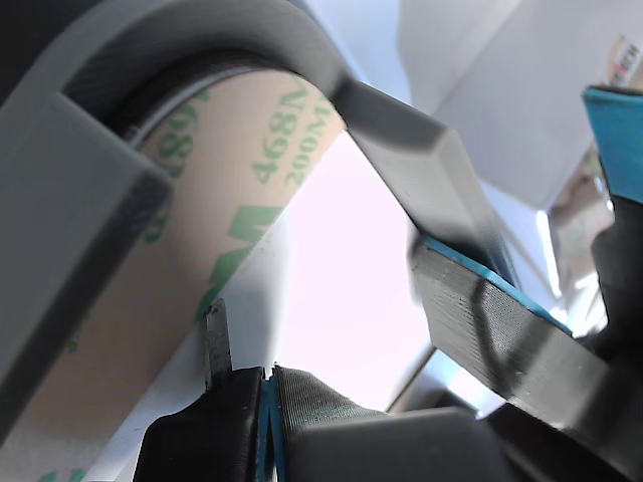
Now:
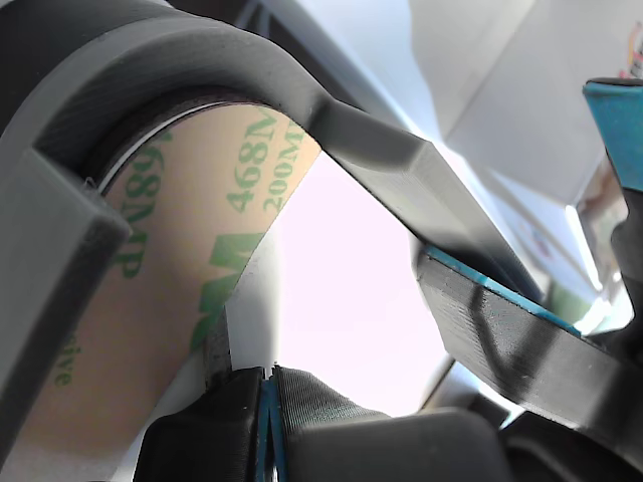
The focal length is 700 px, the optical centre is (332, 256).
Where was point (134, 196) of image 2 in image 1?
[166, 155]
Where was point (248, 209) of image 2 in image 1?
[271, 181]
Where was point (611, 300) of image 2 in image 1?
[567, 308]
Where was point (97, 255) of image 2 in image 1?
[141, 211]
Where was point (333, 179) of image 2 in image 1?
[349, 159]
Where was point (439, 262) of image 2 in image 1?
[438, 253]
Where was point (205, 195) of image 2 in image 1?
[232, 162]
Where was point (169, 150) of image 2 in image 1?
[204, 110]
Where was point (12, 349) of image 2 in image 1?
[36, 309]
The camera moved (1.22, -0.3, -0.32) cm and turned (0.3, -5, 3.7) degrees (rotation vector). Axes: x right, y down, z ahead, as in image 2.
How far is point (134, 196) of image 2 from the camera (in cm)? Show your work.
Match in image 1: (166, 155)
Lens distortion: too large to triangulate
Depth by eye ~ 9.0 cm
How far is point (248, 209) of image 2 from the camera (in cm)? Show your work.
Match in image 1: (271, 181)
Lens distortion: small
Corrected for the turn = (271, 181) rotated by (-0.3, 5, -3.7) degrees = (328, 187)
Shift in x = 328 - 248 = 80 px
Pixels from centre = 328 - 332 = -4 px
Depth = (focal length * move right - pixels from centre * move ahead) / shift = (700 * 1.22 - (-4) * (-0.32)) / 80 = (854 - 1.28) / 80 = 852.72 / 80 = 10.7 cm
